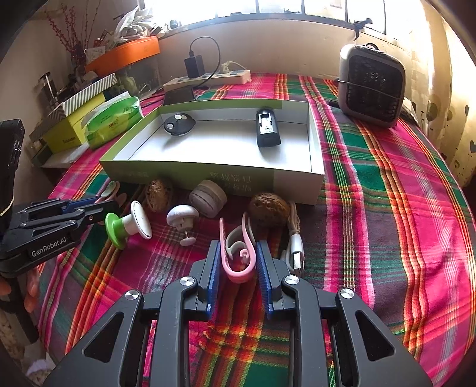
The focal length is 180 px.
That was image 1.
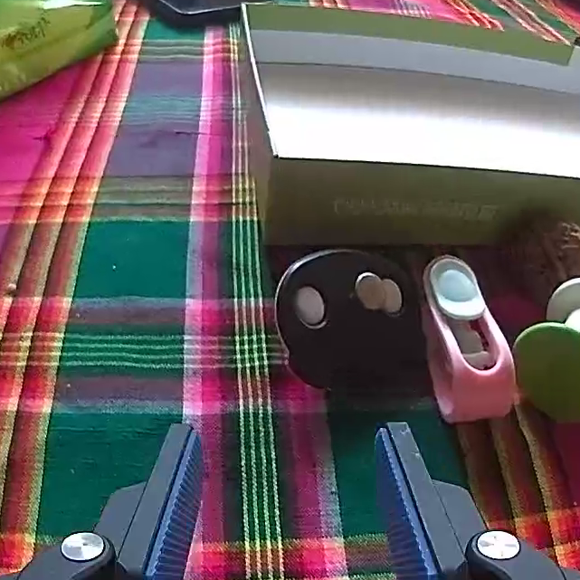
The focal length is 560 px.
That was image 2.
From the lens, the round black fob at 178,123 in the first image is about 23.8cm away.
